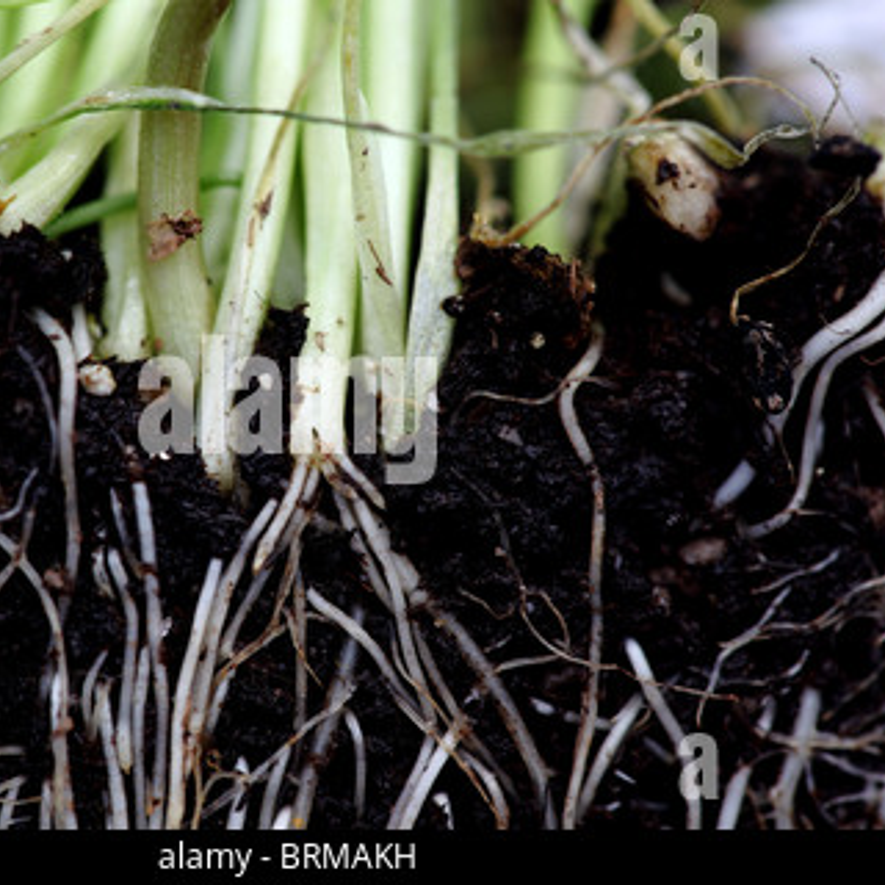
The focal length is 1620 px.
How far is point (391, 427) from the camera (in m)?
0.13
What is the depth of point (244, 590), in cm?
12.7
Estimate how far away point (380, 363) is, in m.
0.13
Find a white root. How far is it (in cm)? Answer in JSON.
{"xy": [593, 573], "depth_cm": 12.9}
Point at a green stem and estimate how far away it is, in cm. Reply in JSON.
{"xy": [123, 261], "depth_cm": 13.4}
